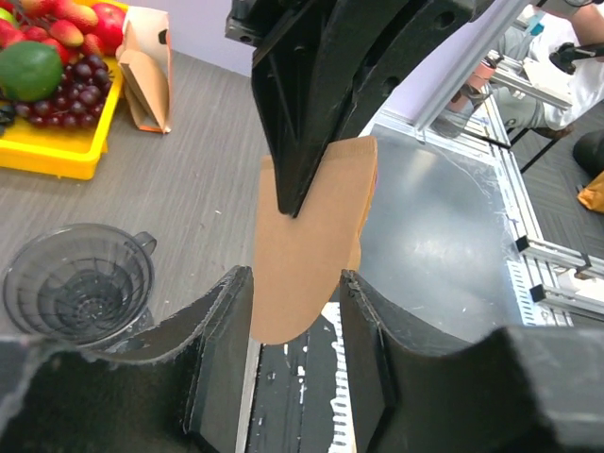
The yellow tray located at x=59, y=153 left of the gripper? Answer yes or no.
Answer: yes
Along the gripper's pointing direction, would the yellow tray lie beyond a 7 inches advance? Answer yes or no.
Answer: yes
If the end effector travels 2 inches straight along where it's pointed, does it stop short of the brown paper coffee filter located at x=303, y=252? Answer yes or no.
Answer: no
